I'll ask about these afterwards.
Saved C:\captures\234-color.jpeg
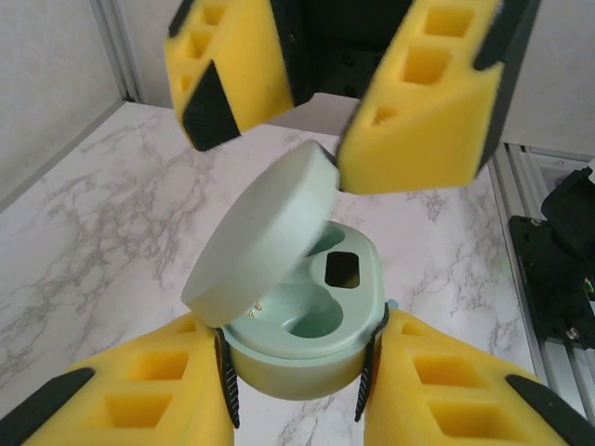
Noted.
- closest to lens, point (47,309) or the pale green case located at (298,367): pale green case located at (298,367)
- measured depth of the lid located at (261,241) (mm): 70
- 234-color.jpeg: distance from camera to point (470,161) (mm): 92
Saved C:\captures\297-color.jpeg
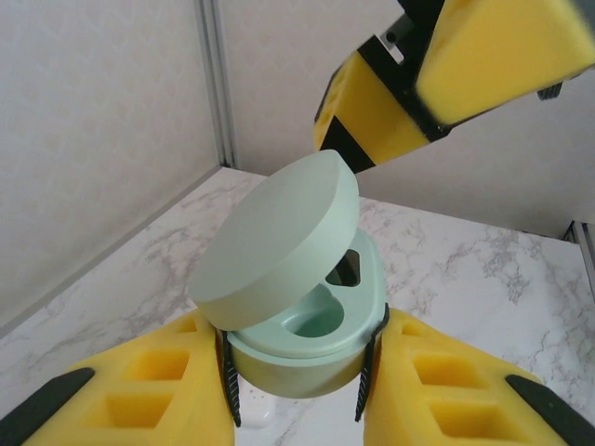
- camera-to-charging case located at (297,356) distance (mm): 73
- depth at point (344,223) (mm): 74
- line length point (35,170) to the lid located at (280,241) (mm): 552
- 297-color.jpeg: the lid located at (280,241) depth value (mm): 74
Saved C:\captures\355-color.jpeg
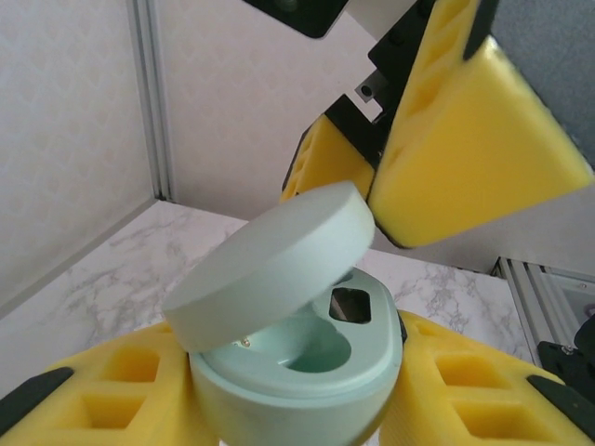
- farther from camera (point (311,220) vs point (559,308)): point (559,308)
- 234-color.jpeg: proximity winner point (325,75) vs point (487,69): point (487,69)
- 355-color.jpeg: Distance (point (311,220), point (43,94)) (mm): 598
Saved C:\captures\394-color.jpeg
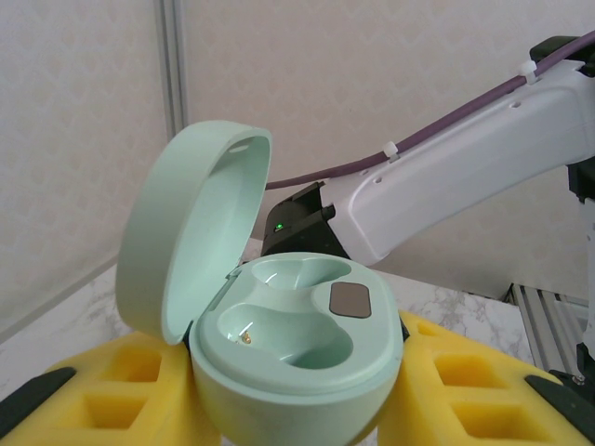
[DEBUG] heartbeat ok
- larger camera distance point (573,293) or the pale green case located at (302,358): point (573,293)
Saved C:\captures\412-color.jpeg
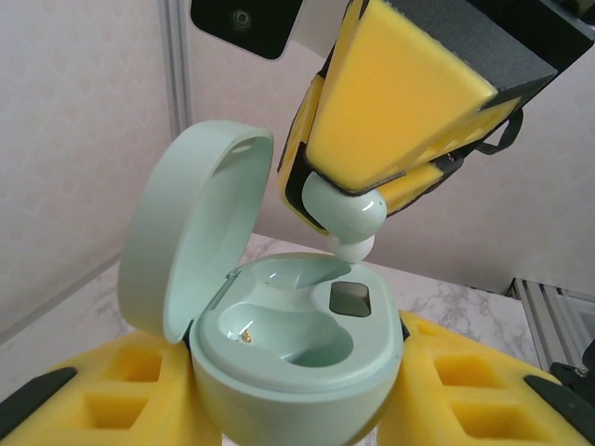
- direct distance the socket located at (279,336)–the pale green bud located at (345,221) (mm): 30
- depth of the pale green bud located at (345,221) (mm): 85
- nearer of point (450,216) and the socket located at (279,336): socket located at (279,336)
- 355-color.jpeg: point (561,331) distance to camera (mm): 547
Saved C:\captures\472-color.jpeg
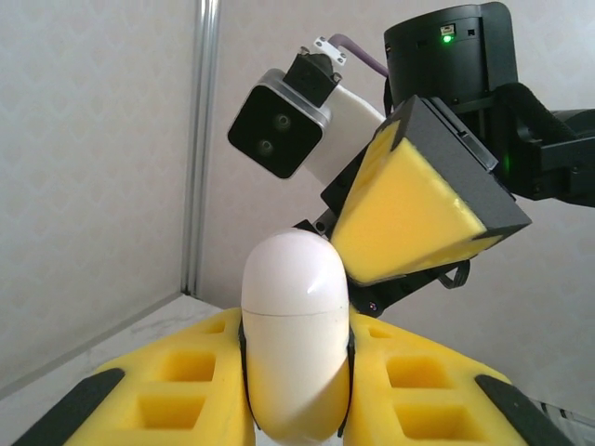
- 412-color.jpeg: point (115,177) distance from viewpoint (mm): 666
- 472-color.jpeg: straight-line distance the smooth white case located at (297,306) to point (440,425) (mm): 29
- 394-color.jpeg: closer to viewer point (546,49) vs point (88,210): point (546,49)
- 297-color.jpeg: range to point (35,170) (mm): 493
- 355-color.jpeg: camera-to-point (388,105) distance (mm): 172
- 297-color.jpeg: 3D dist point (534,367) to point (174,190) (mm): 685
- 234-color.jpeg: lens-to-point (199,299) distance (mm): 74
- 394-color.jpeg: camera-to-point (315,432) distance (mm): 63
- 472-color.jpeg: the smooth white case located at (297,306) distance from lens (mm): 65
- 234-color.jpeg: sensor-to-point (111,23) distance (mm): 682
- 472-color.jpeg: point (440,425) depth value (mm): 55
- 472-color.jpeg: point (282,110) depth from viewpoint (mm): 173
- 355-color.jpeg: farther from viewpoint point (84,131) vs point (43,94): point (84,131)
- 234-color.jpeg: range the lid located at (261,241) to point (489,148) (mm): 66
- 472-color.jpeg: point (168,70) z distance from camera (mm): 687
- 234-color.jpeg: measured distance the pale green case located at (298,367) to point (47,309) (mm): 449
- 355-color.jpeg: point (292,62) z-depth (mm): 639
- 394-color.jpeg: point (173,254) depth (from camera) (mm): 63
